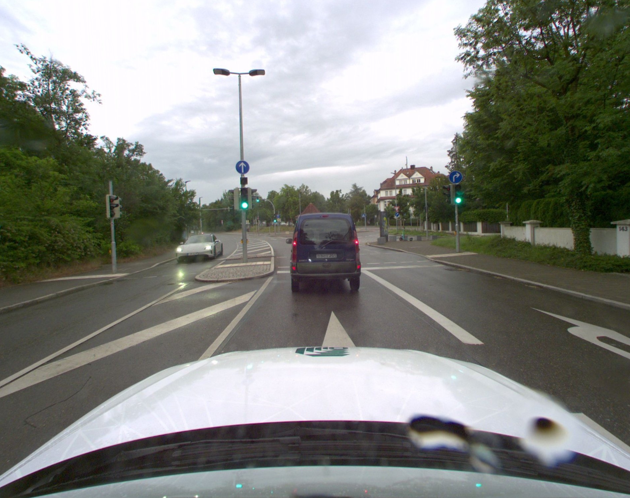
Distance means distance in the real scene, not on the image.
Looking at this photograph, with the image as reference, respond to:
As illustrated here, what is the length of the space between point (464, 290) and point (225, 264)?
9622 millimetres

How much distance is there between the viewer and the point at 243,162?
13.6 m

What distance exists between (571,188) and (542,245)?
12.2 ft

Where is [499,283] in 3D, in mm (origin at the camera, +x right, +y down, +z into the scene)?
(4517, 819, 7901)

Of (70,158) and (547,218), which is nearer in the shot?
(547,218)

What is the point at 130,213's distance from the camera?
20.0m

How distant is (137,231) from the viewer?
877 inches

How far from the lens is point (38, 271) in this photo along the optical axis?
1325cm

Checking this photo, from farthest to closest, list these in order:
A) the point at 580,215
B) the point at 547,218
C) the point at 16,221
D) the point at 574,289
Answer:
the point at 16,221
the point at 547,218
the point at 580,215
the point at 574,289

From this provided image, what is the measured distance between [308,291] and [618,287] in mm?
6308

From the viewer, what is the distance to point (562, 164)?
9.31 meters

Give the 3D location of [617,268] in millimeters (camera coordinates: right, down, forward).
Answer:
(7672, 472, 8136)

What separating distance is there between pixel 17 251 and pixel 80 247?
11.6 ft

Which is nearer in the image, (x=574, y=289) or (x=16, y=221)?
(x=574, y=289)

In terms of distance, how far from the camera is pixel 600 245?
30.7 ft

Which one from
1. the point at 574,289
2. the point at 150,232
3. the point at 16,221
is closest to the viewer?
the point at 574,289

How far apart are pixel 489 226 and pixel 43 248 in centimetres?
3768

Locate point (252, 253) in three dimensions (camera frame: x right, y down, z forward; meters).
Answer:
(-3.76, 0.21, 19.77)

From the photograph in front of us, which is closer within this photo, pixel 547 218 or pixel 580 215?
pixel 580 215

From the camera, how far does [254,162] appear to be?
1359 cm

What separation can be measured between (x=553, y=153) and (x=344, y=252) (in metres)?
11.2

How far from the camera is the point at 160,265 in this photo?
1593 cm

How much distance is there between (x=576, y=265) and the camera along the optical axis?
910 cm
